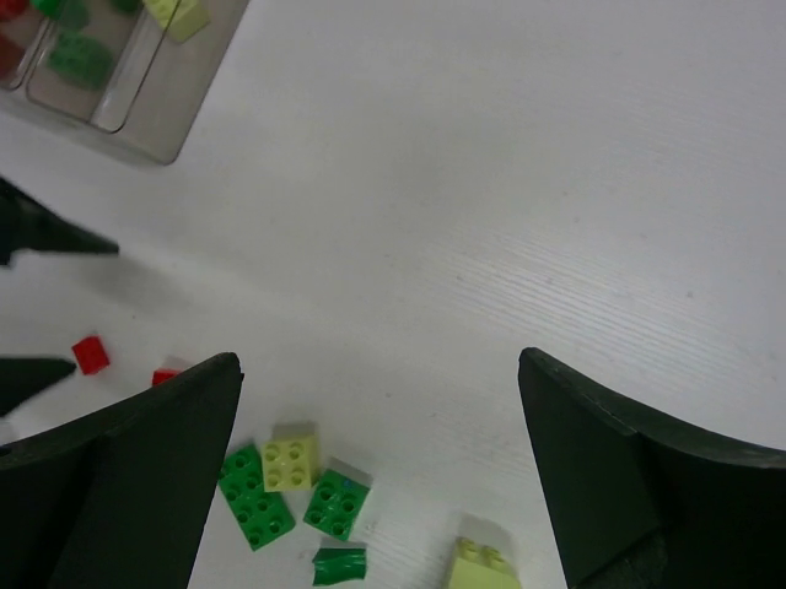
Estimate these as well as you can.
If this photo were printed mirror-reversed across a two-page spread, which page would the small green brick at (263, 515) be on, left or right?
right

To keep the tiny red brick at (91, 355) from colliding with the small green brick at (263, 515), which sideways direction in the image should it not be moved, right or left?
right

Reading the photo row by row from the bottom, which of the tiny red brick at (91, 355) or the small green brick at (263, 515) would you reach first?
the small green brick

